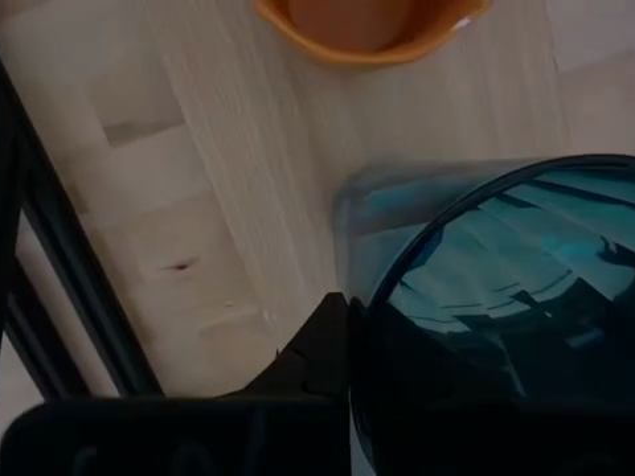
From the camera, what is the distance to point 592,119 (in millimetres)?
280

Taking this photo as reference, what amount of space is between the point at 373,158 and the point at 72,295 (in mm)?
229

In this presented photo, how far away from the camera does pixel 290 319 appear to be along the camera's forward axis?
27.6 cm

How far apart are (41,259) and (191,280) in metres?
0.11

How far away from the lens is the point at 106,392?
32.9 centimetres

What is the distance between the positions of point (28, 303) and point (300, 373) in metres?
0.32

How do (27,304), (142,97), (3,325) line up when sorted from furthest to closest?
(27,304), (142,97), (3,325)

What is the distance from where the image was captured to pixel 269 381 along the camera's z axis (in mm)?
62

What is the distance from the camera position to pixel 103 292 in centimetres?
30.3

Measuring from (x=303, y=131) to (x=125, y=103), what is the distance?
12.3 centimetres

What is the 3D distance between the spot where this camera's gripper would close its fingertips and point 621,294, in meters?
0.09

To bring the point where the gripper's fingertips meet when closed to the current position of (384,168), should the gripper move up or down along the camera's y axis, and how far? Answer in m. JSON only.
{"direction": "up", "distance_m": 0.060}

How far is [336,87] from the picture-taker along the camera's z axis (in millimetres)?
234

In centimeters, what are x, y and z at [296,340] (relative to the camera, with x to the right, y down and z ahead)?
(-0.4, 1.8, 7.7)

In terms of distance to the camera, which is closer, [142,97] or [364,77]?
[364,77]

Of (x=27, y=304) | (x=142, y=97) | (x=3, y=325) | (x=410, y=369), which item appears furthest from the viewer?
(x=27, y=304)

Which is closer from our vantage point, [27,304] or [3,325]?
[3,325]

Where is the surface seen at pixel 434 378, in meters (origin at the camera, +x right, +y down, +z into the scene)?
(0.017, 0.021, 0.063)

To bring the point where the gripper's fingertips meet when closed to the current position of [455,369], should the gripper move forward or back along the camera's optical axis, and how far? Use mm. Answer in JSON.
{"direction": "back", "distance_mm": 44}

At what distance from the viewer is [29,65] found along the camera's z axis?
26.4 cm

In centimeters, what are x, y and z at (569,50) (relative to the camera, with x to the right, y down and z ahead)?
(15.7, -11.7, 26.8)

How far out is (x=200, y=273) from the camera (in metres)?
0.30

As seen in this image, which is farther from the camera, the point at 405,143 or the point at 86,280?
the point at 86,280

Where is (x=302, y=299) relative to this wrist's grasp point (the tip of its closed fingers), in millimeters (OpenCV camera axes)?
(-18, 19, 162)

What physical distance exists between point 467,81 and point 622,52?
0.12 metres

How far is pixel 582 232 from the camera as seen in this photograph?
0.434 ft

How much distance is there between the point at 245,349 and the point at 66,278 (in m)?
0.14
